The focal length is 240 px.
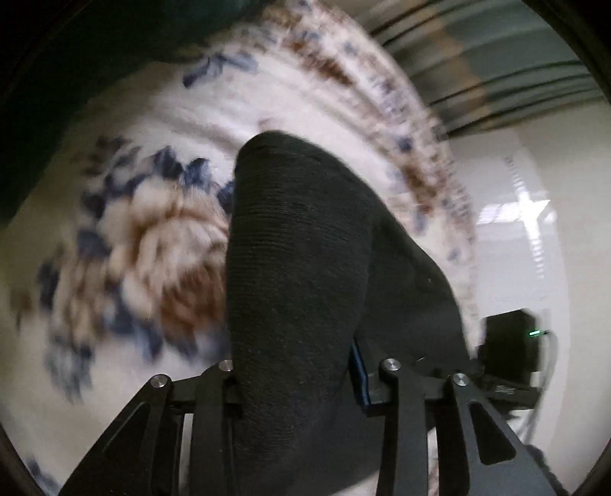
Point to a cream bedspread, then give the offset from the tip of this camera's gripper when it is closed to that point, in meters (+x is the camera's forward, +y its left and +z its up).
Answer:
[152,237], offset (-0.015, 0.094, 0.048)

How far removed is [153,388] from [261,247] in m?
0.067

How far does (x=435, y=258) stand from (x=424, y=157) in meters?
0.259

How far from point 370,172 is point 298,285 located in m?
0.248

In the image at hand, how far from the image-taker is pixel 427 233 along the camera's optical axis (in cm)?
37.8

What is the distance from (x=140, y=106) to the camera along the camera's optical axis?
0.349 ft

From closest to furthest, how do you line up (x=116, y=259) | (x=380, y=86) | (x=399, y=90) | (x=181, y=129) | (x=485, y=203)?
1. (x=116, y=259)
2. (x=181, y=129)
3. (x=380, y=86)
4. (x=399, y=90)
5. (x=485, y=203)

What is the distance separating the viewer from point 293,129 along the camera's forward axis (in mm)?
199

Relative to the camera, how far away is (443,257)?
42.1cm

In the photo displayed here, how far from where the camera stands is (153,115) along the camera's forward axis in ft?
0.376

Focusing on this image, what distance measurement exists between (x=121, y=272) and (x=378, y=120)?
398 mm

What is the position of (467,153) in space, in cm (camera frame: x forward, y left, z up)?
(90.6, -81.6, 54.8)

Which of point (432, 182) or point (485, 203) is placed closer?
point (432, 182)

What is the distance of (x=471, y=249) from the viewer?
0.673 metres

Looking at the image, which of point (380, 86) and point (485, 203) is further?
point (485, 203)

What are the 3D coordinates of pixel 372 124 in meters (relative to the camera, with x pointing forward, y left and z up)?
(0.304, -0.096, 0.206)

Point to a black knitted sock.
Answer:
(301, 275)

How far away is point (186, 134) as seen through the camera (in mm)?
133

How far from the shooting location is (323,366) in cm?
7.6
